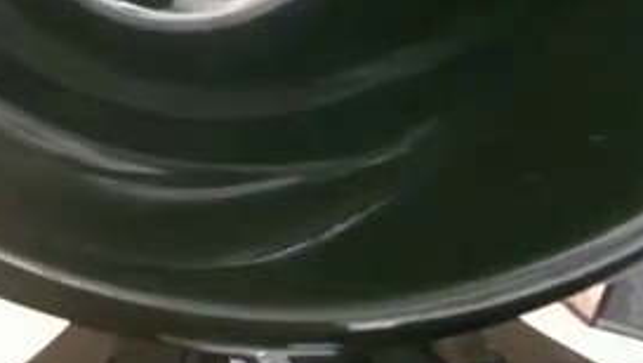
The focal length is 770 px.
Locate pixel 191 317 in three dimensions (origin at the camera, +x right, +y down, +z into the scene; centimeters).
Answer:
(-1.2, 1.2, 7.1)

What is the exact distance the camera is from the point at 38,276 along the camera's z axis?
67 millimetres

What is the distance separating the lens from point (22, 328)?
304mm

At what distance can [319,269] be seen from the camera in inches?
3.33

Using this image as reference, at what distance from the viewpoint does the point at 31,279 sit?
0.067 meters

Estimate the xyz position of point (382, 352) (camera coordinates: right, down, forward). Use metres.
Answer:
(0.006, 0.017, 0.082)

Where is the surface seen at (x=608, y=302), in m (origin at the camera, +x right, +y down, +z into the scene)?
(0.109, 0.046, 0.329)

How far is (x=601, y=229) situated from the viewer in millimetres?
84

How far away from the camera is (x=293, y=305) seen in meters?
0.076

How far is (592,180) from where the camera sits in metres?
0.093

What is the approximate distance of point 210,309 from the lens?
0.235 feet

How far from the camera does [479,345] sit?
0.073 metres
